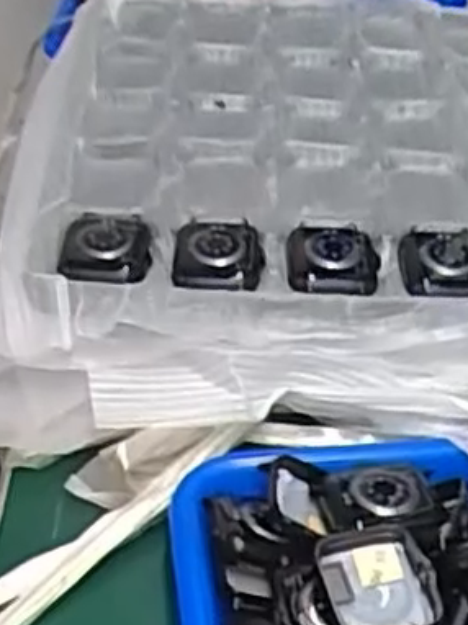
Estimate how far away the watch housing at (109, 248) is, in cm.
46.2
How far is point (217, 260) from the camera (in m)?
0.451
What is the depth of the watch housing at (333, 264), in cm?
45.5
